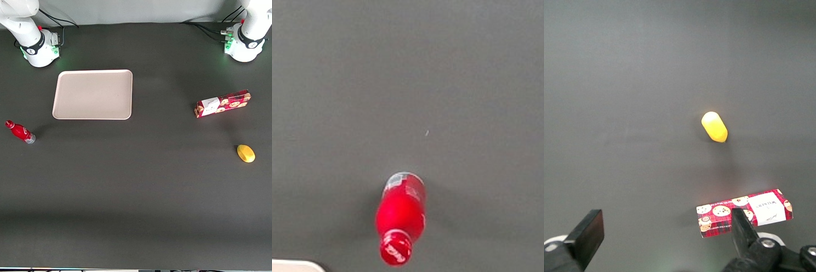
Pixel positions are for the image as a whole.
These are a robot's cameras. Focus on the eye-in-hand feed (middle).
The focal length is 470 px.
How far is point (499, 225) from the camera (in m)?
0.604
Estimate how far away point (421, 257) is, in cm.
61.4
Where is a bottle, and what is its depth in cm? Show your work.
Pixel: (398, 215)
Edges: (375, 219), (425, 219)
Size in pixels = 425 - 375 = 50 px
Physical size: about 5.1 cm
Depth = focal length * physical size / size in pixels = 470 * 5.1 / 50 = 47.9 cm
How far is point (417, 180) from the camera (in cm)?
58.5
